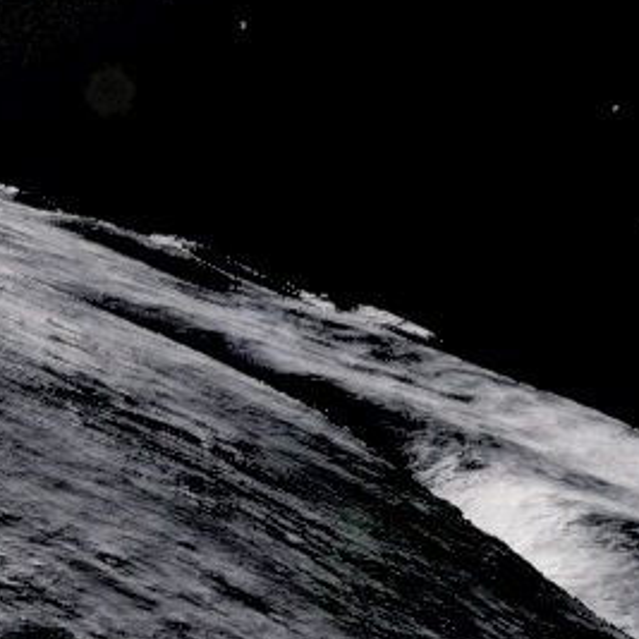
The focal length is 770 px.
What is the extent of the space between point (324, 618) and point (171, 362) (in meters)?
19.3

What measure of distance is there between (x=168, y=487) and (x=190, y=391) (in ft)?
39.8

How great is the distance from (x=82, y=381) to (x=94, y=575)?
38.5 feet

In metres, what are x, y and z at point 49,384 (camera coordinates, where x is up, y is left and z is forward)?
(-1.72, 7.30, 19.89)

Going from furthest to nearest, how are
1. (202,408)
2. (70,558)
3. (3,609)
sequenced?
(202,408) > (70,558) > (3,609)

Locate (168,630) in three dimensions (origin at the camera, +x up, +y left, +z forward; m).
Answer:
(-4.20, 2.21, 11.12)

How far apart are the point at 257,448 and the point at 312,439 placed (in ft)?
23.1

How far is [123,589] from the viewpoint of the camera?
37.3 feet

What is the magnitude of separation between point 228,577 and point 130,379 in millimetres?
12678

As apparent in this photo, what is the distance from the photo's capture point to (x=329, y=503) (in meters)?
25.0

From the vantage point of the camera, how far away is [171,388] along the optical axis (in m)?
27.9

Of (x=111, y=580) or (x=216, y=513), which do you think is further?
(x=216, y=513)

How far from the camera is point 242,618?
13.2 meters

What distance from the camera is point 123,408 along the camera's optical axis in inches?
861

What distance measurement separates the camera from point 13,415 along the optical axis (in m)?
15.9

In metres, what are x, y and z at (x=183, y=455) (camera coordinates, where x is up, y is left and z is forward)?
(-3.49, 3.77, 20.55)

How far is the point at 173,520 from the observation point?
50.8ft

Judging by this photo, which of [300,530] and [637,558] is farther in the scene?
[637,558]

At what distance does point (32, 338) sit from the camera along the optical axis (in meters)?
24.3

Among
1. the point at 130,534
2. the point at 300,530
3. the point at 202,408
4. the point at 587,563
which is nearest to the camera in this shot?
the point at 130,534

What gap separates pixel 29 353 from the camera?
2216cm

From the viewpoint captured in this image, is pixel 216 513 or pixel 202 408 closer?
pixel 216 513

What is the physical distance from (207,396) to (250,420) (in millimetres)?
1868
